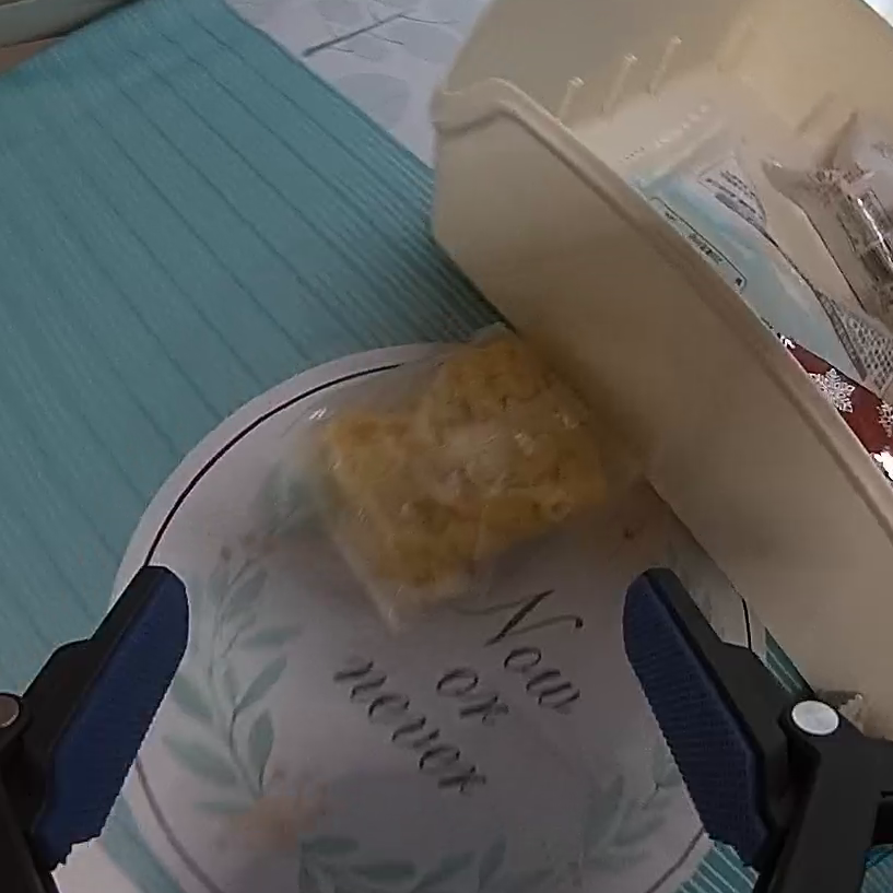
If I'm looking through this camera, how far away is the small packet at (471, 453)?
Approximately 17.6 cm.
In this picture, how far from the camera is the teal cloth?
Close to 22.3 cm.
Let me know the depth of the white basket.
16.9 cm.
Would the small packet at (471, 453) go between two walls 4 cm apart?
No.
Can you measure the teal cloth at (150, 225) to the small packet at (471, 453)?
About 14.0 cm, straight-line.
